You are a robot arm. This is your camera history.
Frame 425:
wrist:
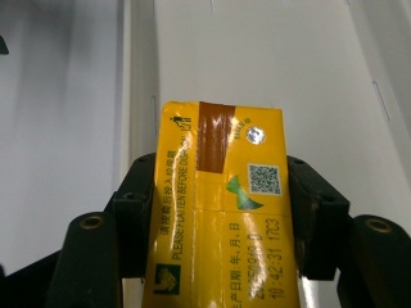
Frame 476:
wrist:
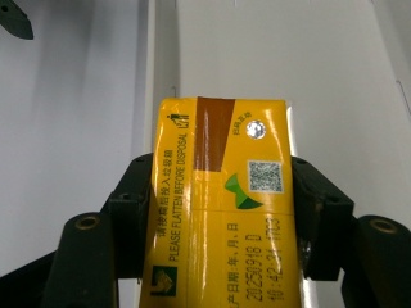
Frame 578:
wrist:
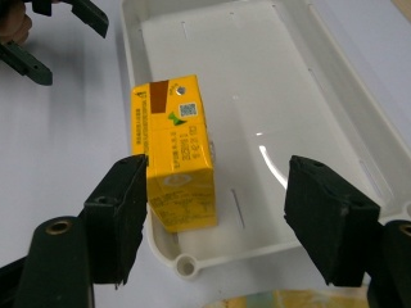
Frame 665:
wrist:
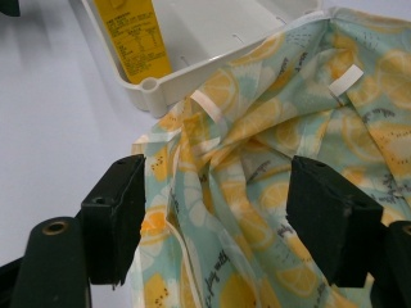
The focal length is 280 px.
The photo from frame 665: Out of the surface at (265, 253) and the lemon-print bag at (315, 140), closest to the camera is the surface at (265, 253).
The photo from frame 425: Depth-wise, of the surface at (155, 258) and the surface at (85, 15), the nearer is the surface at (155, 258).
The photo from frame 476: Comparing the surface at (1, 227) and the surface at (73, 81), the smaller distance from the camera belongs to the surface at (1, 227).
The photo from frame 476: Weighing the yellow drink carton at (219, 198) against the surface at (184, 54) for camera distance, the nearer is the yellow drink carton at (219, 198).
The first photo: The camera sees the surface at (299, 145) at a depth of 0.205 metres.
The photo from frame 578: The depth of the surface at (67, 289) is 0.048 metres.
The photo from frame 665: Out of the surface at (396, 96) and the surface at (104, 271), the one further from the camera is the surface at (396, 96).
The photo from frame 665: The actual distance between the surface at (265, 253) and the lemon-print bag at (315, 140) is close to 0.094 metres.
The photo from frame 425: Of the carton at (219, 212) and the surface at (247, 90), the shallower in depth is the carton at (219, 212).
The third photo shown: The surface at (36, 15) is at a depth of 0.379 metres.
